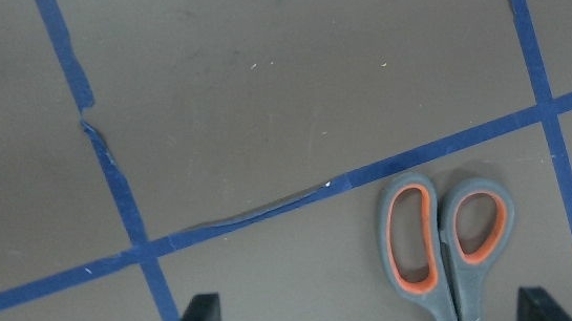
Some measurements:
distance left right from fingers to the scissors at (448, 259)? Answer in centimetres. 5.5 cm to the right
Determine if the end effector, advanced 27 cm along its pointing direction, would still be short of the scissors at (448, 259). No
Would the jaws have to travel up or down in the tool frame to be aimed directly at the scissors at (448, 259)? Down
